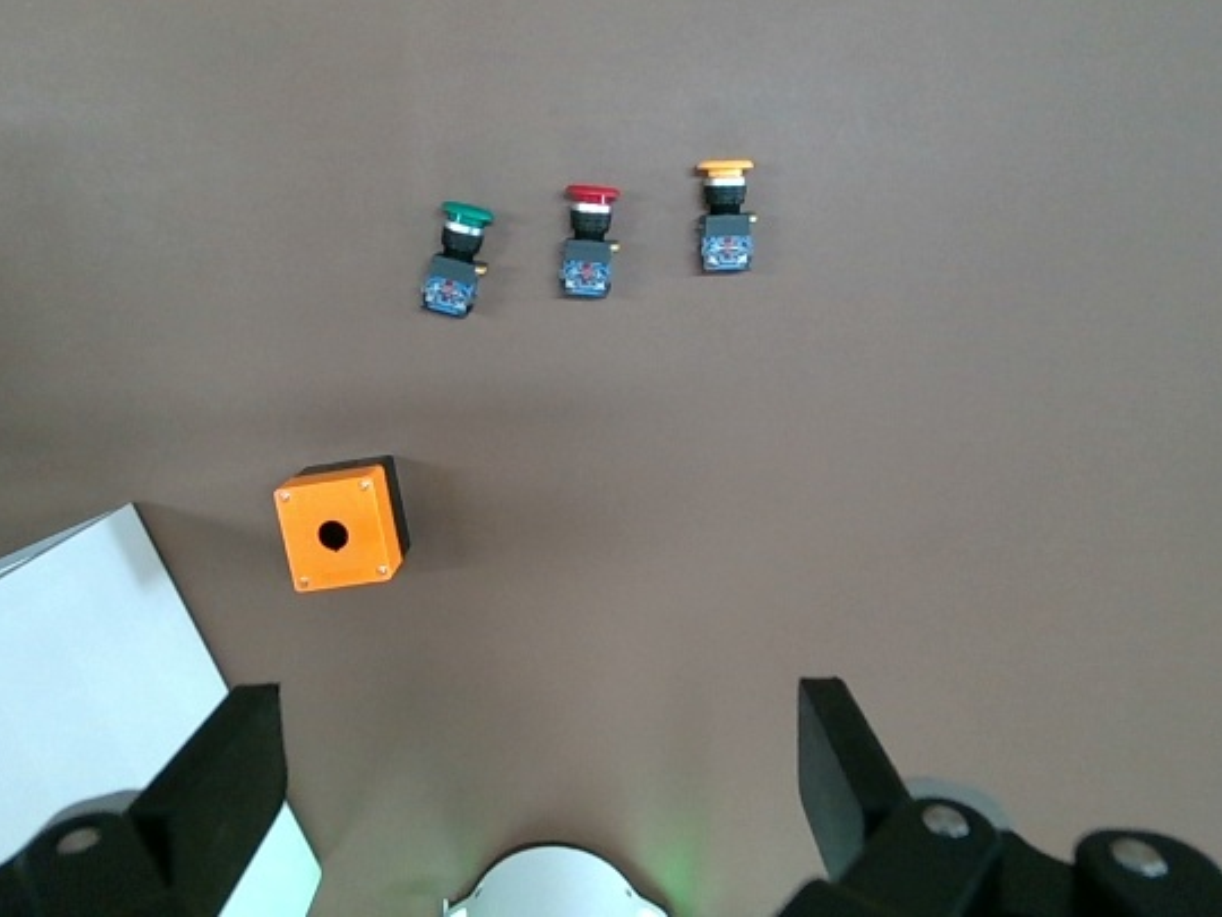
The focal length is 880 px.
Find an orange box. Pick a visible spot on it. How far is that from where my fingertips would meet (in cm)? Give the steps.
Where the fingertips would meet: pixel (540, 696), depth: about 16.4 cm
Orange box: pixel (345, 521), depth: about 62.0 cm
Forward = object depth - fingertip depth = 62.0 - 16.4 = 45.6 cm
Right of the fingertips: about -16.8 cm
Down from the fingertips: about 4.3 cm
Distance = sqrt(forward^2 + right^2 + down^2) = sqrt(45.6^2 + (-16.8)^2 + 4.3^2) = 48.8 cm
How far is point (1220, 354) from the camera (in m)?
0.652
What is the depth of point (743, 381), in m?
0.662
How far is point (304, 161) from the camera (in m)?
0.640
